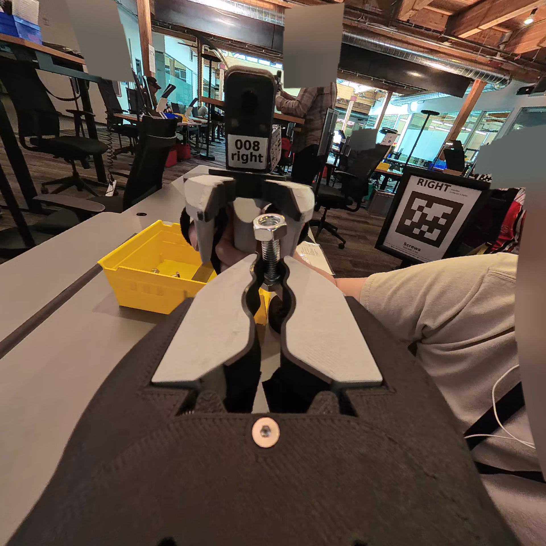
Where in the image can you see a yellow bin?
(148, 283)

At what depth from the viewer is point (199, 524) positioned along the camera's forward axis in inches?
1.52

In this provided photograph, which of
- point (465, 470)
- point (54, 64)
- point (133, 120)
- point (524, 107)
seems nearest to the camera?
point (465, 470)

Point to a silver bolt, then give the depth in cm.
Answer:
(270,260), 12.4 cm

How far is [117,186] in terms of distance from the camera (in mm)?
2846

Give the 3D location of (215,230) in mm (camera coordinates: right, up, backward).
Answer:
(-46, 34, -181)

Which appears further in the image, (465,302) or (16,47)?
(16,47)

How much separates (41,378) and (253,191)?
38.2cm

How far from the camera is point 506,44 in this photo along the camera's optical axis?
171.61 inches

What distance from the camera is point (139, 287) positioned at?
398 millimetres

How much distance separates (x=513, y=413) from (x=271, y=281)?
13.05 inches

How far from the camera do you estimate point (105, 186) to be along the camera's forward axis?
269.6 centimetres

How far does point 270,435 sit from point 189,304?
0.184 feet

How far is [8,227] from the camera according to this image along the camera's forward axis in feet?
5.842

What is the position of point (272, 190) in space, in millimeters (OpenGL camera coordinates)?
(0, 60, -166)

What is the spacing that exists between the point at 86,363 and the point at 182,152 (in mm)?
5464

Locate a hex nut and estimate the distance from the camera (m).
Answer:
(269,227), 0.111 m

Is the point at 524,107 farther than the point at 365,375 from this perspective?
Yes

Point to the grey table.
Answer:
(59,339)

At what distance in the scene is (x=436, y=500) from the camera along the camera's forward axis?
0.041 meters

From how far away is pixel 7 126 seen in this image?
5.576 feet
